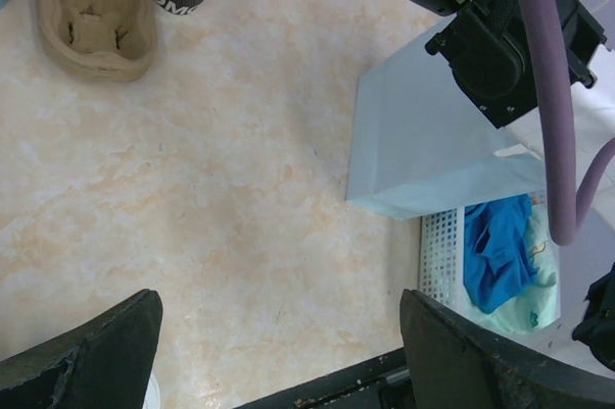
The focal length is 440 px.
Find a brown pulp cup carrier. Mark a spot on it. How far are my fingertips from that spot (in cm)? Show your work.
Where the fingertips would meet: pixel (279, 302), depth ≈ 14.9 cm
Brown pulp cup carrier: pixel (98, 33), depth ≈ 45.6 cm
Ahead = object depth - fingertip depth = 45.6 - 14.9 = 30.7 cm
Right of the fingertips ≈ -18.8 cm
Down from the fingertips ≈ -24.0 cm
Total distance = sqrt(ahead^2 + right^2 + down^2) = sqrt(30.7^2 + (-18.8)^2 + (-24.0)^2) = 43.3 cm
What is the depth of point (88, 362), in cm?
9.4
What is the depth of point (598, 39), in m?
0.267
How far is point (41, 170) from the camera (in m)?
0.439
